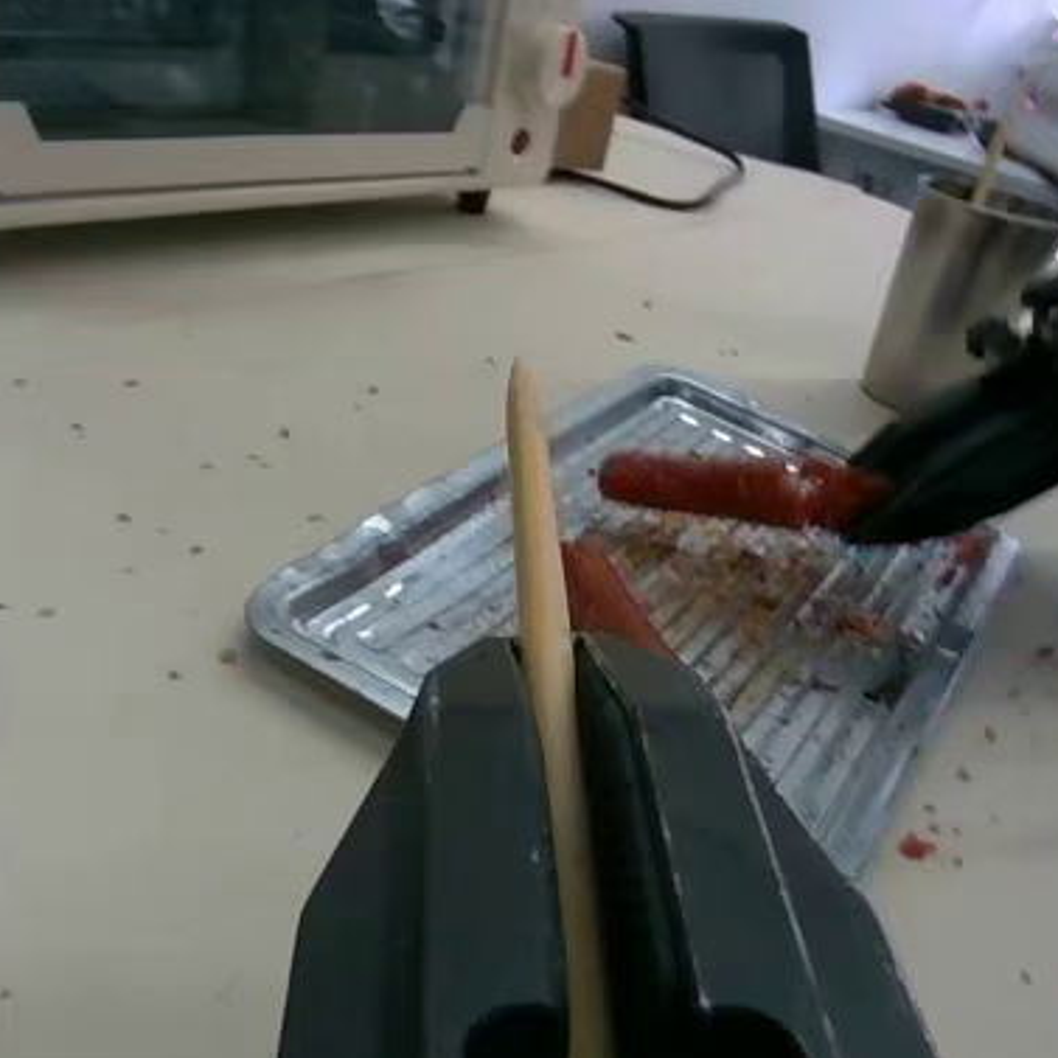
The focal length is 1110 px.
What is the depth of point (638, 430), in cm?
38.1
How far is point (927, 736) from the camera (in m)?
0.27
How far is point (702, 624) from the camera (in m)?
0.29
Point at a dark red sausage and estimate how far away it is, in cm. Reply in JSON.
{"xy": [789, 492], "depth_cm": 29.2}
